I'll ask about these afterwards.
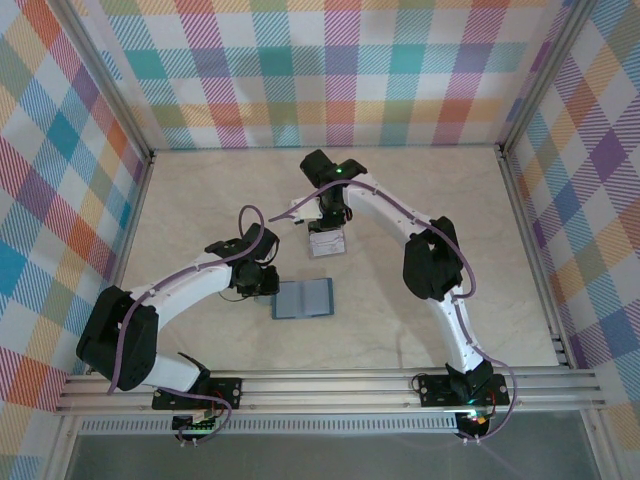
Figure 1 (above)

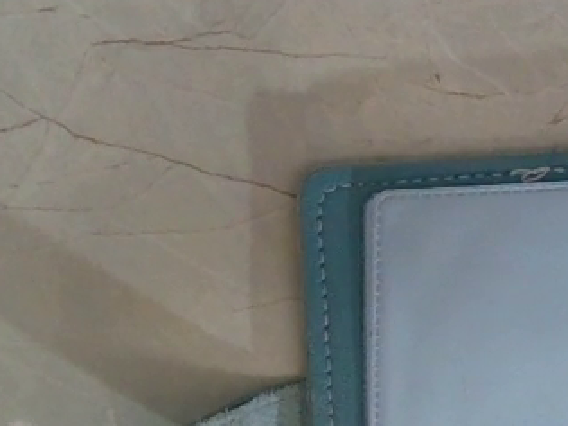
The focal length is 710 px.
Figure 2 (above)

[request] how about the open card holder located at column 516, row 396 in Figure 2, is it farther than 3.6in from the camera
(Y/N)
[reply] Y
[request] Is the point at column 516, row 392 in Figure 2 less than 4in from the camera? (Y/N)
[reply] N
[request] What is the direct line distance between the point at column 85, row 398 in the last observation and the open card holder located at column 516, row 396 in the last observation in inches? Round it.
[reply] Around 3in
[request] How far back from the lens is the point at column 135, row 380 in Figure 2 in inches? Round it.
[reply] Around 5in
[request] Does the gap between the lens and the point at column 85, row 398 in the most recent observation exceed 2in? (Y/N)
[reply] Y
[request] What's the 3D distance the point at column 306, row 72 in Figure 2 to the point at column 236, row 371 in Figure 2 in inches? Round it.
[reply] Around 2in
